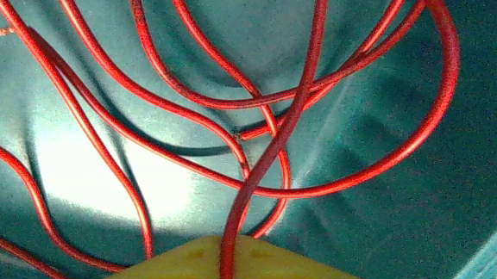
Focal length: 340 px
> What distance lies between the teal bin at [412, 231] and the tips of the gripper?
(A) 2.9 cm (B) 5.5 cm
B
